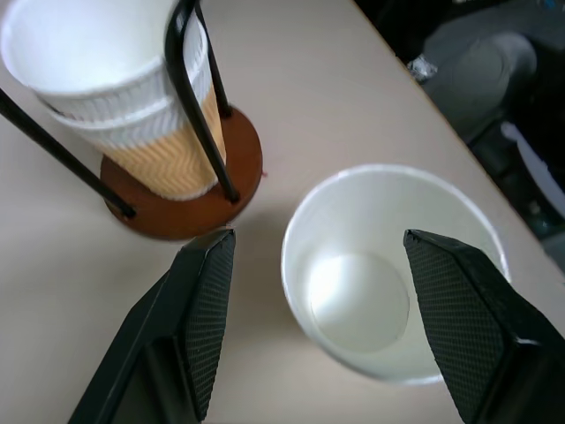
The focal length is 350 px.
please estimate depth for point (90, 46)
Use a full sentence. Along the camera's viewing axis, point (90, 46) is 0.164m out.
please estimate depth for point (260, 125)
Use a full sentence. Along the camera's viewing axis, point (260, 125) is 0.238m out.
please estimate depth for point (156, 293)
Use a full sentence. Along the camera's viewing axis, point (156, 293) is 0.069m out.
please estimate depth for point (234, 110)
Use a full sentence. Along the camera's viewing axis, point (234, 110) is 0.237m out.
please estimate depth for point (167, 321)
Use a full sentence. Along the camera's viewing axis, point (167, 321) is 0.063m out.
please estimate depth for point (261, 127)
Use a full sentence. Along the camera's viewing axis, point (261, 127) is 0.238m out.
